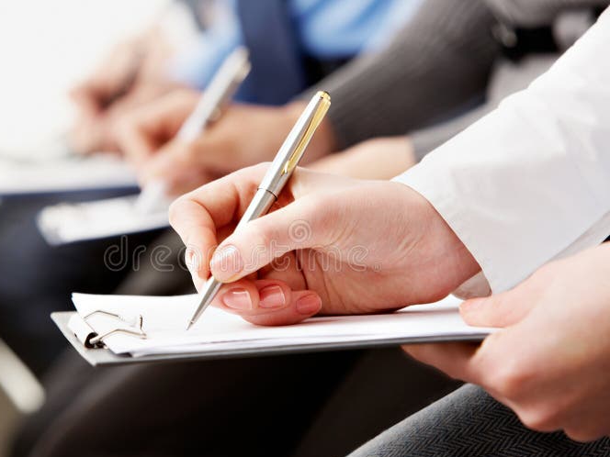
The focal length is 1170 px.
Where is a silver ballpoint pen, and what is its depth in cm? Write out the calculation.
Pixel: (275, 180)
Edge pixels: (186, 328), (324, 92)
Size in the image = √((324 - 186)² + (328 - 92)²) = 273 px
Actual size ≈ 13.9 cm
Depth = focal length × actual size / size in the image = 1170 × 13.9 / 273 = 59.6 cm
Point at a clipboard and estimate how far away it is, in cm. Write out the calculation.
Pixel: (110, 356)
Edge pixels: (73, 345), (492, 330)
Size in the image = √((492 - 73)² + (345 - 330)²) = 419 px
Actual size ≈ 18.7 cm
Depth = focal length × actual size / size in the image = 1170 × 18.7 / 419 = 52.2 cm
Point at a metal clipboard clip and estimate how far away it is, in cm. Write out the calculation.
Pixel: (121, 328)
Edge pixels: (86, 336), (142, 324)
Size in the image = √((142 - 86)² + (336 - 324)²) = 57 px
Actual size ≈ 2.7 cm
Depth = focal length × actual size / size in the image = 1170 × 2.7 / 57 = 55.4 cm
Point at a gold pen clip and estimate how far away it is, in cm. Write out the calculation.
Pixel: (309, 131)
Edge pixels: (282, 174), (328, 94)
Size in the image = √((328 - 282)² + (174 - 94)²) = 92 px
Actual size ≈ 4.7 cm
Depth = focal length × actual size / size in the image = 1170 × 4.7 / 92 = 59.8 cm
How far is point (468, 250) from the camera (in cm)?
60.9
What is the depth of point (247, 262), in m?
0.564
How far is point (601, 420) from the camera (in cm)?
52.2
